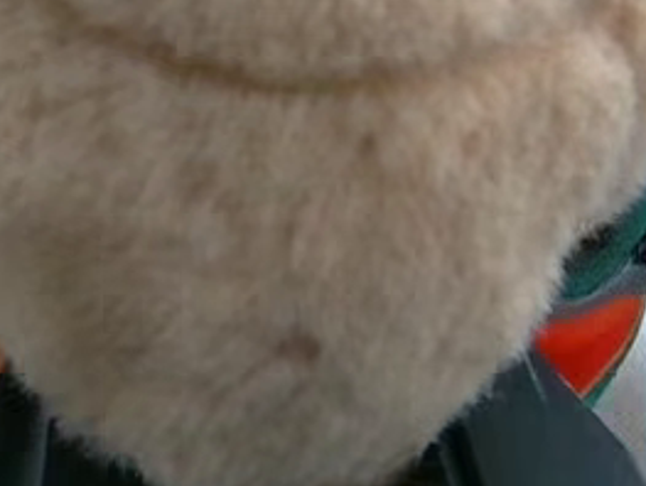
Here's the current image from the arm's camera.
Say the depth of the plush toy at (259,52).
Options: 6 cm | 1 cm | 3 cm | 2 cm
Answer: 6 cm
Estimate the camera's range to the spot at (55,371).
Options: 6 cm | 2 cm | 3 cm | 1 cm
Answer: 6 cm
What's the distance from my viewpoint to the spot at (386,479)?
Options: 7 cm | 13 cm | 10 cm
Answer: 7 cm
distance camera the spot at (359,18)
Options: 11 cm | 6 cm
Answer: 6 cm
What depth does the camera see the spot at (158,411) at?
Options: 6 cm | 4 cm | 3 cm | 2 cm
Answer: 6 cm
